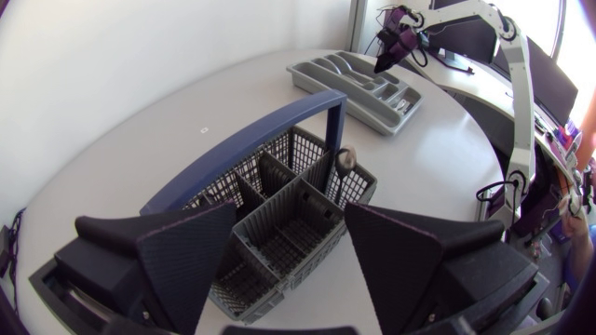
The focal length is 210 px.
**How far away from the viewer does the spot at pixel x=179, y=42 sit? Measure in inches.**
21.3 in

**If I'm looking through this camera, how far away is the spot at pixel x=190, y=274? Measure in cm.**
6.3 cm

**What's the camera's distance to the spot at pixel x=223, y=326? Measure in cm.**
20.4 cm

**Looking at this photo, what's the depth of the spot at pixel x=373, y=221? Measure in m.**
0.074 m

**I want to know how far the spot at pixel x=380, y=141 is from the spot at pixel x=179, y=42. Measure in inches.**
25.7 in

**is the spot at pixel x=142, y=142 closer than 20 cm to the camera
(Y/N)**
N

